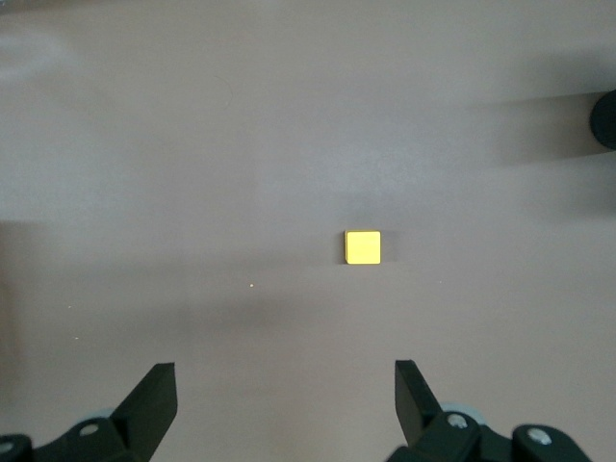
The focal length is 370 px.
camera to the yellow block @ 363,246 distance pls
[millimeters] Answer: Approx. 562 mm.
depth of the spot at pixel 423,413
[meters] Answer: Approx. 0.114 m.
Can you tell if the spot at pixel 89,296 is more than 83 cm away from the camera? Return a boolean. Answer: False
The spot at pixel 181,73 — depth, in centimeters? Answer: Approx. 59.5 cm.
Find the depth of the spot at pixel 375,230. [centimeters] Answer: Approx. 60.8 cm.
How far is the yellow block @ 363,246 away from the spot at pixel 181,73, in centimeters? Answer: Approx. 40.0 cm.
